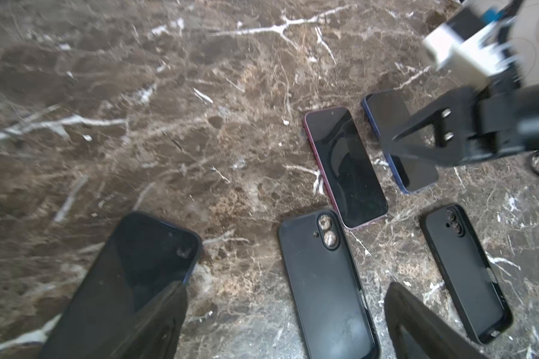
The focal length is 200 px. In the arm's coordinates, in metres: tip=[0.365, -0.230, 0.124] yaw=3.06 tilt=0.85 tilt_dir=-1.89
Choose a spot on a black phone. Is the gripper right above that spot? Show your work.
Black phone: at (480, 302)
Spot straight below the gripper: (253, 276)
Error right in the picture ≈ 0.284 m
Error up in the picture ≈ -0.036 m
Picture right, in the arm's axes = (cos(yaw), sin(yaw)) = (cos(3.06), sin(3.06)) = (-0.997, 0.082)
Picture up, in the arm's axes = (-sin(yaw), cos(yaw)) = (-0.082, -0.997)
Move = error right × picture right + error up × picture up = 0.284 × (-0.997, 0.082) + (-0.036) × (-0.082, -0.997) = (-0.280, 0.059) m
New position = tip + move = (0.365, -0.230) + (-0.280, 0.059) = (0.085, -0.171) m
Distance to move = √((-0.280)² + 0.059²) = 0.286 m
Lined up (within 0.02 m)? 0.286 ≥ 0.02, so no
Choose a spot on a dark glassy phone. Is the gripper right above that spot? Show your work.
Dark glassy phone: at (416, 175)
Spot straight below the gripper: (253, 276)
Error right in the picture ≈ 0.219 m
Error up in the picture ≈ 0.115 m
Picture right, in the arm's axes = (cos(yaw), sin(yaw)) = (cos(3.06), sin(3.06)) = (-0.997, 0.082)
Picture up, in the arm's axes = (-sin(yaw), cos(yaw)) = (-0.082, -0.997)
Move = error right × picture right + error up × picture up = 0.219 × (-0.997, 0.082) + 0.115 × (-0.082, -0.997) = (-0.228, -0.097) m
New position = tip + move = (0.365, -0.230) + (-0.228, -0.097) = (0.137, -0.327) m
Distance to move = √((-0.228)² + (-0.097)²) = 0.248 m
Lined up (within 0.02 m)? 0.248 ≥ 0.02, so no
